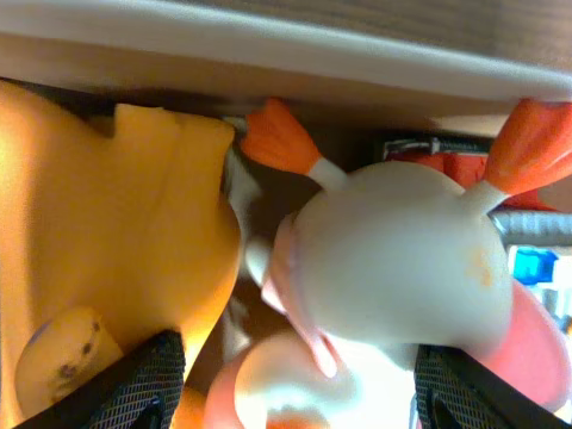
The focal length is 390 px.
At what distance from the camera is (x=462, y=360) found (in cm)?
7.4

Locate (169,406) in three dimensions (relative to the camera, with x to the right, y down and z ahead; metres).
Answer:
(-0.027, 0.044, 0.089)

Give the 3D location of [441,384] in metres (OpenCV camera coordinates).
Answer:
(0.032, 0.035, 0.078)

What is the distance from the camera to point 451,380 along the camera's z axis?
73 millimetres

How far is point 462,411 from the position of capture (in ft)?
0.225

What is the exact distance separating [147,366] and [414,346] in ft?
0.197

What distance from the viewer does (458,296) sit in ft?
0.288

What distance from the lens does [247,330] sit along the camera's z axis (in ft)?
0.505

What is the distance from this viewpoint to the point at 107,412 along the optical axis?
2.43 inches

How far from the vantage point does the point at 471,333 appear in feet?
0.286

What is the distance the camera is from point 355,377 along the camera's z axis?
0.101m

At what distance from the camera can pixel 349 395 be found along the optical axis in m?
0.101

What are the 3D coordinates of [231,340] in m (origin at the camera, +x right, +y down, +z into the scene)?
(-0.021, 0.050, 0.154)
